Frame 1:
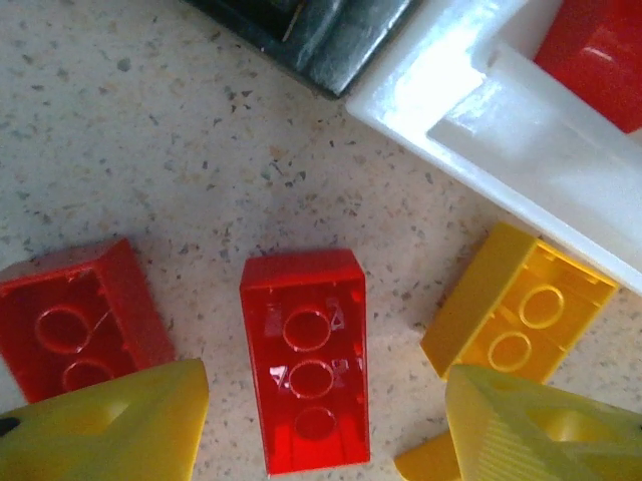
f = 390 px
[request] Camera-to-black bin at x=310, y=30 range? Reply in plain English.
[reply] Estimated at 6.8 centimeters.
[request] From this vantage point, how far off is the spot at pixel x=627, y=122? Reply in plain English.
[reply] Its depth is about 9.9 centimeters.
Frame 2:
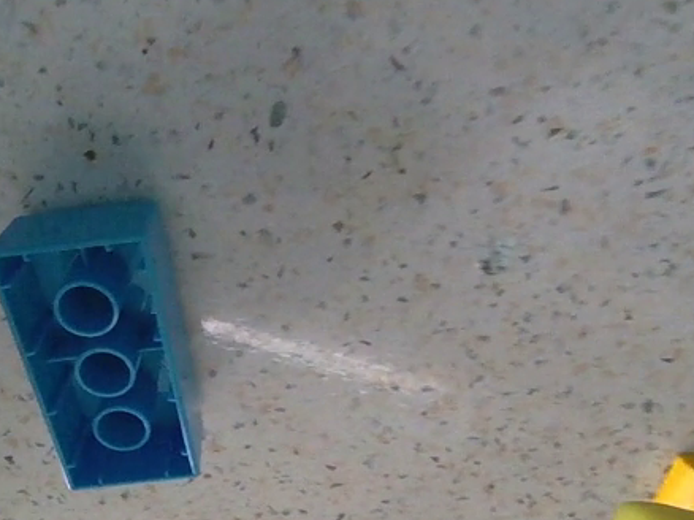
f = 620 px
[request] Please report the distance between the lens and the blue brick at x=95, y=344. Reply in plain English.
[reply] Estimated at 12.5 centimeters.
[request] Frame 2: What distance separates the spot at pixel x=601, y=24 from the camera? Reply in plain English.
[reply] Roughly 13.6 centimeters from the viewpoint.
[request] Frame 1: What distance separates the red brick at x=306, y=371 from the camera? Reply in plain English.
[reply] Close to 10.8 centimeters.
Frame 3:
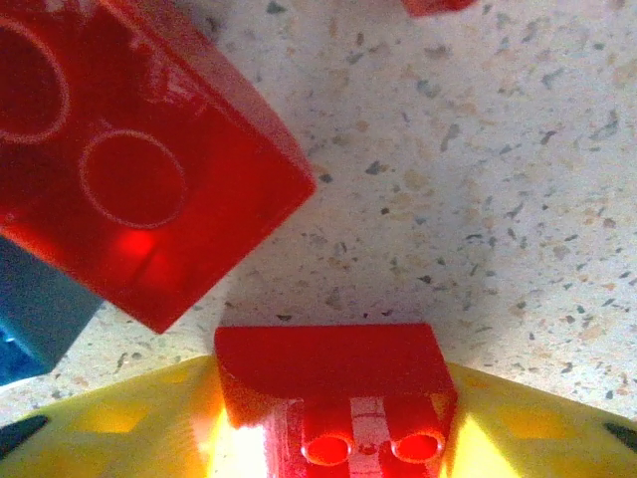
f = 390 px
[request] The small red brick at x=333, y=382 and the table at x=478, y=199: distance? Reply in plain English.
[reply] 4.4 centimeters
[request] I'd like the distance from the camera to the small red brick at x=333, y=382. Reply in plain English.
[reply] Around 7.3 centimeters.
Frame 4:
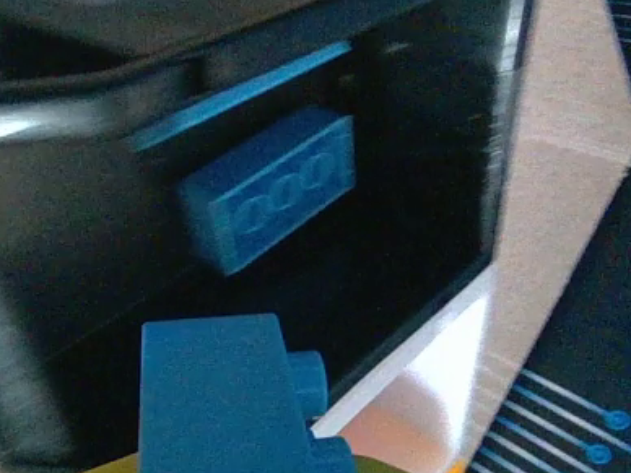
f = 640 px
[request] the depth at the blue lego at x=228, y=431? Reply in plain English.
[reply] It's roughly 7.4 centimeters from the lens.
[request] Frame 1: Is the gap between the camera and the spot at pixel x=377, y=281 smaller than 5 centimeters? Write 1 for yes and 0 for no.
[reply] 0
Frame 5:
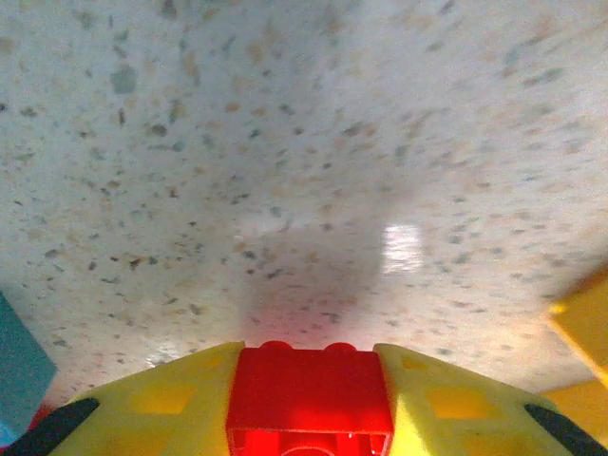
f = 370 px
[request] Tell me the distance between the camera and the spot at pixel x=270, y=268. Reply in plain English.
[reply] About 8.9 centimeters.
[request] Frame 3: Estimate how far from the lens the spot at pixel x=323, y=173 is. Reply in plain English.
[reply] 6.9 centimeters from the camera.
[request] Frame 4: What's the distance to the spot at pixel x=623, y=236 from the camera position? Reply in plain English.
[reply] The camera is 65.8 centimeters from the spot at pixel x=623, y=236.
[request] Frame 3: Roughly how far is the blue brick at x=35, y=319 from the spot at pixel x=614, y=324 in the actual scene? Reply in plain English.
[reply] Roughly 11.5 centimeters.
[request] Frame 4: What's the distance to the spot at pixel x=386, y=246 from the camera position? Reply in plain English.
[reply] 24.0 centimeters from the camera.
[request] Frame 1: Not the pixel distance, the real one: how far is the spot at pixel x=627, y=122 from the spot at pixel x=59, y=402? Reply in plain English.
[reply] approx 14.1 centimeters
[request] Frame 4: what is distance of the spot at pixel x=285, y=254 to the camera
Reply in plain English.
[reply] I'd say 23.6 centimeters.
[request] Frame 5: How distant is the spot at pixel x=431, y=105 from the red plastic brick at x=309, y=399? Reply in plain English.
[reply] My estimate is 6.3 centimeters.
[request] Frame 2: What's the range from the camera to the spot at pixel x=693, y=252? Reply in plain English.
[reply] I'd say 16.4 centimeters.
